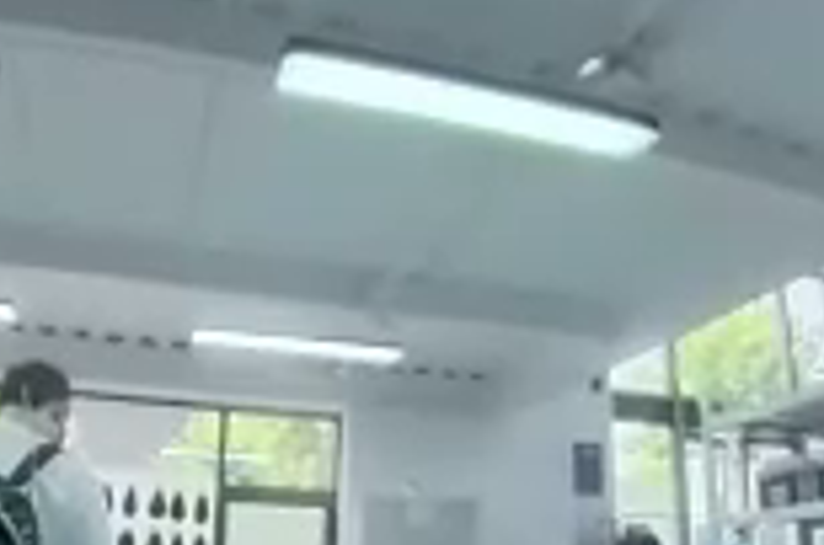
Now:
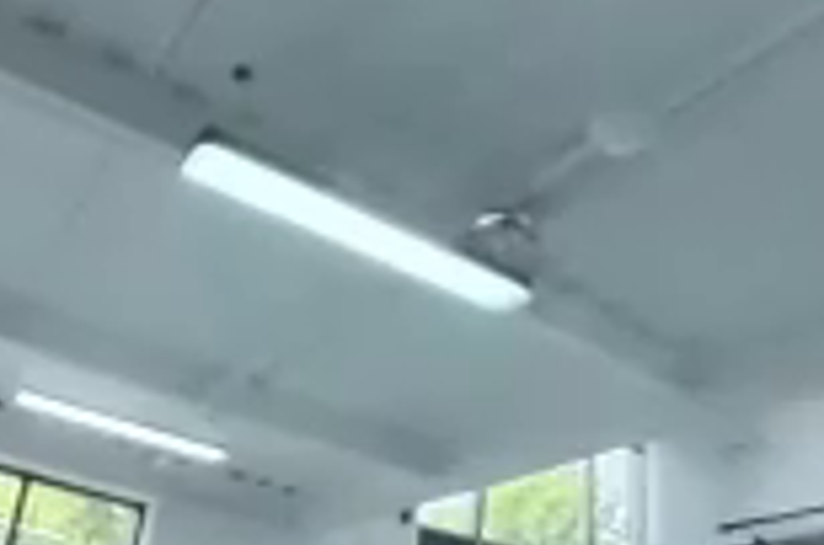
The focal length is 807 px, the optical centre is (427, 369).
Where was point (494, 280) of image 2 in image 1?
[619, 126]
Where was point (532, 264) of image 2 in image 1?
[654, 102]
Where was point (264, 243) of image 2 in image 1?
[381, 137]
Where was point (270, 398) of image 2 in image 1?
[435, 289]
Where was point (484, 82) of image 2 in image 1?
out of view
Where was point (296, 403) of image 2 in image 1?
[461, 290]
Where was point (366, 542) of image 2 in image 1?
[560, 415]
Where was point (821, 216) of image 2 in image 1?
out of view
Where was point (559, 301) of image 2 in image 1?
[694, 136]
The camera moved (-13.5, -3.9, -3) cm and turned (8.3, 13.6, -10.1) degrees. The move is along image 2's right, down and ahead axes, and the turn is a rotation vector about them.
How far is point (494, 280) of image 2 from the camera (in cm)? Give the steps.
Match in image 1: (619, 126)
Lens distortion: too large to triangulate
Estimated depth ≈ 258.7 cm
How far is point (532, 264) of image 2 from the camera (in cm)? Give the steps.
Match in image 1: (654, 102)
Lens distortion: too large to triangulate
Estimated depth ≈ 320.9 cm
